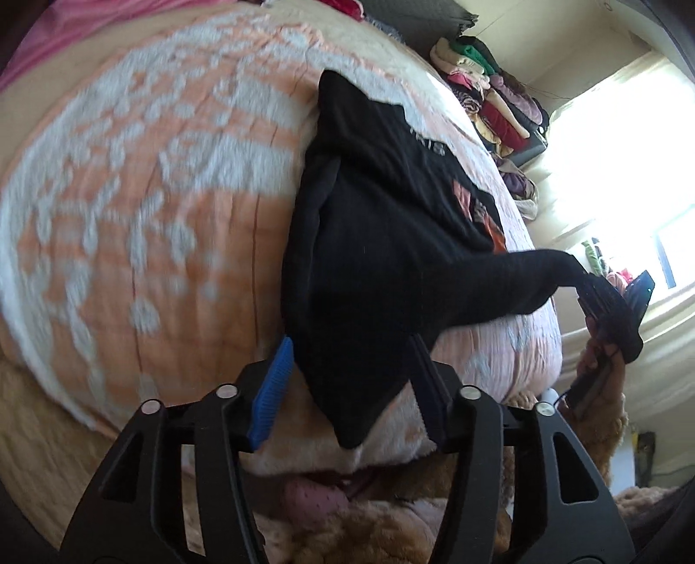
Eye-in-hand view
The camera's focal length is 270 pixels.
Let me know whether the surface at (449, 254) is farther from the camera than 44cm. nope
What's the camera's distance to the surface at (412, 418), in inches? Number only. 8.6
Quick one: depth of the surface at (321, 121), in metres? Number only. 0.245
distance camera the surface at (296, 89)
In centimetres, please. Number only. 26.8
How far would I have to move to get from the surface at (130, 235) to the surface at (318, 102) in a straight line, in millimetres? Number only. 246
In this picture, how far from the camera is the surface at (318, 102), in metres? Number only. 0.259
